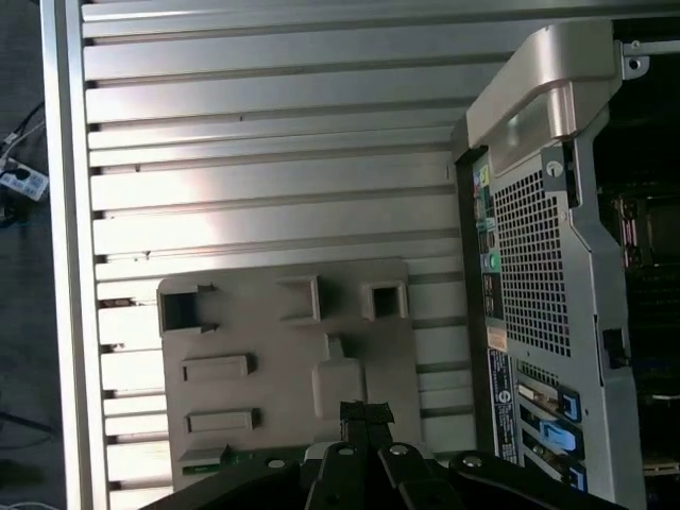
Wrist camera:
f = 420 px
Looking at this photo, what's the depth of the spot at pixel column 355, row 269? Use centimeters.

Around 37.1 cm.

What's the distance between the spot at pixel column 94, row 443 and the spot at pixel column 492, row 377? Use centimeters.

Around 35.1 cm.

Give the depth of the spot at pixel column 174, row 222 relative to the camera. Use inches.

Around 14.7 in.

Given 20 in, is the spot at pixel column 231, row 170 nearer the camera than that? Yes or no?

Yes.

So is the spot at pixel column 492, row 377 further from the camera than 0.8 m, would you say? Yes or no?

No.

